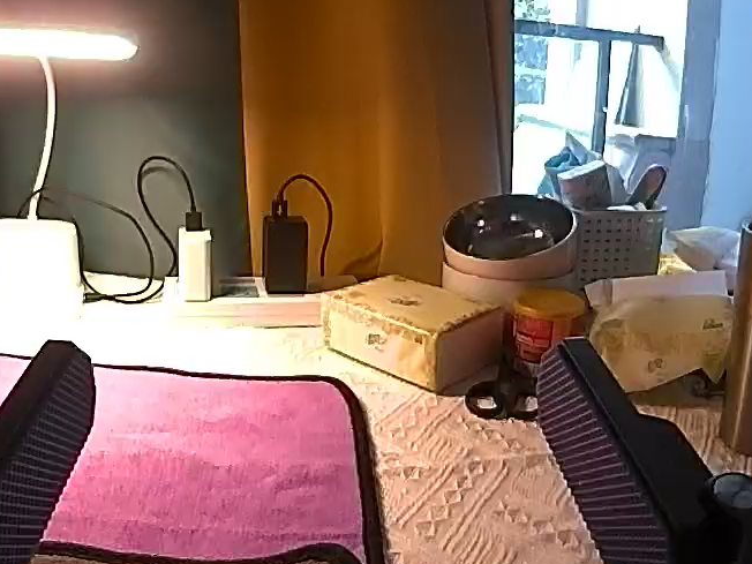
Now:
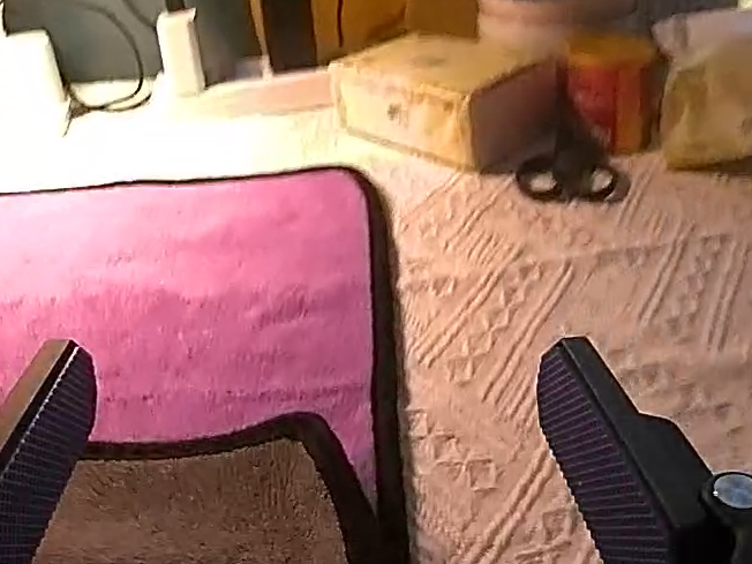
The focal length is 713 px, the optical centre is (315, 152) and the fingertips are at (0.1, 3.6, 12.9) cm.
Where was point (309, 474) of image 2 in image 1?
out of view
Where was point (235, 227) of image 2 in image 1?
[247, 417]
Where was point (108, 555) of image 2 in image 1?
out of view
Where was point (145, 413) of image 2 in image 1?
[194, 541]
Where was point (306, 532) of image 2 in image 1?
out of view
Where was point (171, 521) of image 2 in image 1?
out of view
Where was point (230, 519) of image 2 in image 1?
out of view
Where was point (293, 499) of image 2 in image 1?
out of view
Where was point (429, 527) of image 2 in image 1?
out of view
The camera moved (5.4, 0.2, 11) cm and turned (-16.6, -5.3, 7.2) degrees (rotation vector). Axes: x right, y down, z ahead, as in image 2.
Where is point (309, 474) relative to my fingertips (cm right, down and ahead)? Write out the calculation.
Match in image 1: out of view, so can't triangulate
Estimated depth ≈ 19.9 cm
Right of the camera ≈ -0.2 cm
Down from the camera ≈ 9.7 cm
Offset = (right, down, depth) − fingertips = (-0.2, 9.7, 19.9) − (0.1, 3.6, 12.9) = (-0.3, 6.1, 7.0) cm
Between the fingers? no
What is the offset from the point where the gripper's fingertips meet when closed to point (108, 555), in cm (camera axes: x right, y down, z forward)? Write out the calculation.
Match in image 1: out of view, so can't triangulate
Estimated depth ≈ 17.8 cm
Right of the camera ≈ -6.0 cm
Down from the camera ≈ 11.8 cm
Offset = (right, down, depth) − fingertips = (-6.0, 11.8, 17.8) − (0.1, 3.6, 12.9) = (-6.1, 8.2, 4.9) cm
Between the fingers? no
